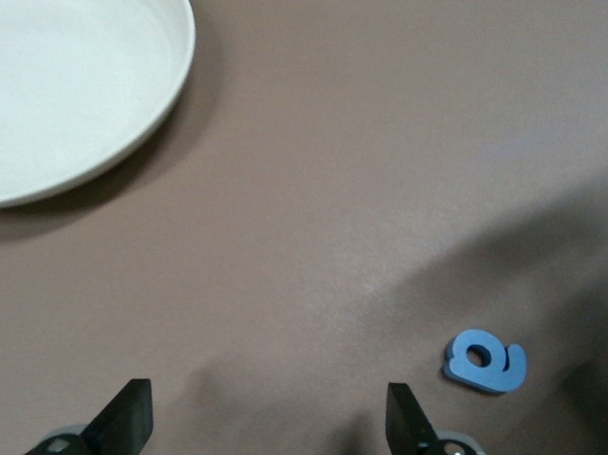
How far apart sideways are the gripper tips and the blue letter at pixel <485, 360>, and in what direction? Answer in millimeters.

Maybe 97 millimeters to the right.

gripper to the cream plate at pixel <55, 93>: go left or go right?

Left.

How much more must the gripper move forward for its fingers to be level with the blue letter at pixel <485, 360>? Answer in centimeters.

Around 1.6 centimeters to go.

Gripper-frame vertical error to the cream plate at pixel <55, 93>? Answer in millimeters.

It's 146 millimeters up.

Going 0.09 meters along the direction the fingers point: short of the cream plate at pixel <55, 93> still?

No

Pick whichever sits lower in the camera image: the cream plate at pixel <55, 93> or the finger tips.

In the camera image, the finger tips appear lower than the cream plate at pixel <55, 93>.

